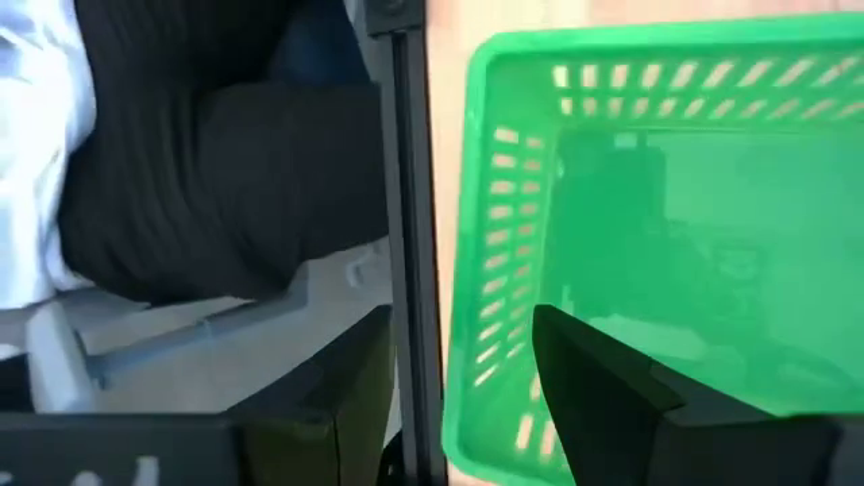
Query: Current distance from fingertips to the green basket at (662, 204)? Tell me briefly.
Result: The gap is 7.8 cm.
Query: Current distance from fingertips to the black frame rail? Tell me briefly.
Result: The gap is 6.6 cm.
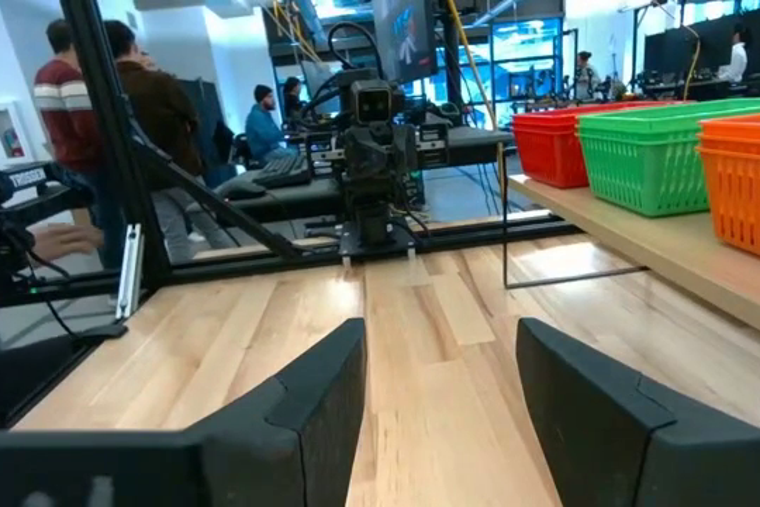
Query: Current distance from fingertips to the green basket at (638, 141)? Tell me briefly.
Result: The gap is 27.3 cm.
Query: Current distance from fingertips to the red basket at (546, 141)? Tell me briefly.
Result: The gap is 37.6 cm.
